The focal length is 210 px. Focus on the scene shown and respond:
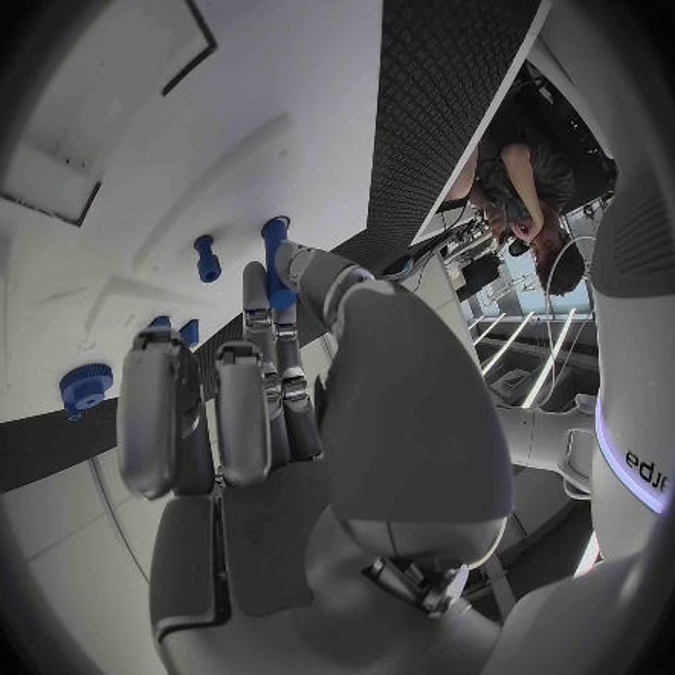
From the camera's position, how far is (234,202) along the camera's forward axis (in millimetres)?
96

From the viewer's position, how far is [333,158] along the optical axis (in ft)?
0.364

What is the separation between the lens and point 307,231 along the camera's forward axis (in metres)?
0.172

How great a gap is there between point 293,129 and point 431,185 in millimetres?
217

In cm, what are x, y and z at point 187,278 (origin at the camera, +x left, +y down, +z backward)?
(10.7, -3.4, -12.2)

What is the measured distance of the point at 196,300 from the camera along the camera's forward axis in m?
0.153

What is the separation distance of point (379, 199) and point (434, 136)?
0.077 m

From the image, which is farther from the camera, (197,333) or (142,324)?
(197,333)

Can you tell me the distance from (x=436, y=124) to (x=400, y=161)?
0.135ft

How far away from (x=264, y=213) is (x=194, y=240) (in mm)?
46

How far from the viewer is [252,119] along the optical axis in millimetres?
63

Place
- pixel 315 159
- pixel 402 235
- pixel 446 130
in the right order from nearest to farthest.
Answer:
1. pixel 315 159
2. pixel 446 130
3. pixel 402 235

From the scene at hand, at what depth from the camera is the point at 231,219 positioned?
0.105 m

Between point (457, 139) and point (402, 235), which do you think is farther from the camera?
point (402, 235)

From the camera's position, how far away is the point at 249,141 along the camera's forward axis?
0.071m

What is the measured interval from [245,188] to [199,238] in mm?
37

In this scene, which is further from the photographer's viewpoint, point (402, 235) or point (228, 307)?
point (402, 235)

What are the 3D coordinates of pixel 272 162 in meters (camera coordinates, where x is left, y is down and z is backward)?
(0.033, -0.073, -0.089)

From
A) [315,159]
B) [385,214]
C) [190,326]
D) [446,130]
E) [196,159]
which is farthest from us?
[385,214]

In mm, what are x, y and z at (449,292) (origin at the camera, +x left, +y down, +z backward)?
(-886, -285, -1484)

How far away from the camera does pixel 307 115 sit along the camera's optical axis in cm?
7.5

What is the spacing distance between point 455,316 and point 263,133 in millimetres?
1705

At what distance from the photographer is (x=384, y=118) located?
0.338 ft
